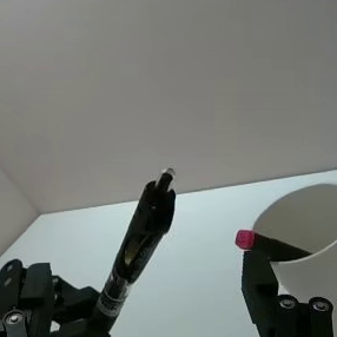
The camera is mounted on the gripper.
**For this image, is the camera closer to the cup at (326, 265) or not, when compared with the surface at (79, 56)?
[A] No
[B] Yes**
[B] Yes

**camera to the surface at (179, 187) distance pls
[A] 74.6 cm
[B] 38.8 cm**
[A] 74.6 cm

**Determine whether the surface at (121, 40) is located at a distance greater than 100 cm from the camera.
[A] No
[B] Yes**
[A] No

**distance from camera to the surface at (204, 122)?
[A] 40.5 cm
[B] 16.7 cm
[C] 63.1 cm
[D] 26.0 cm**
[C] 63.1 cm

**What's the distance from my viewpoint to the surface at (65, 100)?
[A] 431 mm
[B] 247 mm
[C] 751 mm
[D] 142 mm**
[C] 751 mm

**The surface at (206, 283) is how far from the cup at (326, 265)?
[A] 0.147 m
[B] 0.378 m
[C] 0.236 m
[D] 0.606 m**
[C] 0.236 m

